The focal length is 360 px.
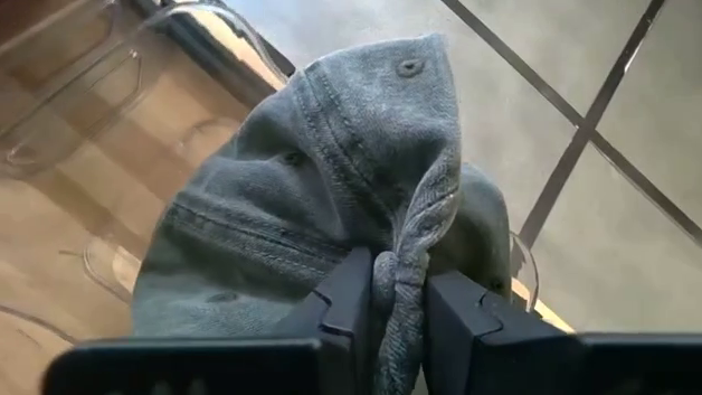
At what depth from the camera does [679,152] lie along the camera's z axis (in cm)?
159.4

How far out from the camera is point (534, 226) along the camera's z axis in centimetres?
125.7

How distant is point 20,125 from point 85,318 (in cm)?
13.3

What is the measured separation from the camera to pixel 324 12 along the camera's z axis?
4.111 feet

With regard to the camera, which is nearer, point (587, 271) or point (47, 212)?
point (47, 212)

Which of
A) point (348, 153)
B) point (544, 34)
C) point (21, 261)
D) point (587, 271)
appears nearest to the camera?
point (348, 153)

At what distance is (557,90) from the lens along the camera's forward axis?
146.7 centimetres

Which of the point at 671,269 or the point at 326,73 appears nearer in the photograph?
the point at 326,73

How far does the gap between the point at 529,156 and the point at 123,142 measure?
135.9 centimetres

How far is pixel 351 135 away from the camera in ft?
0.378

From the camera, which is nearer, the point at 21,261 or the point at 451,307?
the point at 451,307

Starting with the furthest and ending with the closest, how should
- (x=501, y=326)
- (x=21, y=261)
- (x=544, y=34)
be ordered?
(x=544, y=34) → (x=21, y=261) → (x=501, y=326)

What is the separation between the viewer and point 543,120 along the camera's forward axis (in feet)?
4.589

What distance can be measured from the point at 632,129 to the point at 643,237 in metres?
0.483

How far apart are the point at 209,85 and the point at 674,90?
88.06 inches

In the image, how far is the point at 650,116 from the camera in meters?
1.597

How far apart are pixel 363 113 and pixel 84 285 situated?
22.4cm

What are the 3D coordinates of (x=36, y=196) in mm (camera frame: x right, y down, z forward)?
(-201, -1, 235)

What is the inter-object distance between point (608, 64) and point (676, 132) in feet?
1.484

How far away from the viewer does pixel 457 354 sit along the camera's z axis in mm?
67

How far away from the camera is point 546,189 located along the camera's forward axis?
51.71 inches

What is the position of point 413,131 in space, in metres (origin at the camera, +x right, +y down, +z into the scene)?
(0.018, -0.019, 0.106)

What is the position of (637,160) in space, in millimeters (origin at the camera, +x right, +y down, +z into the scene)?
(1218, -157, 1498)
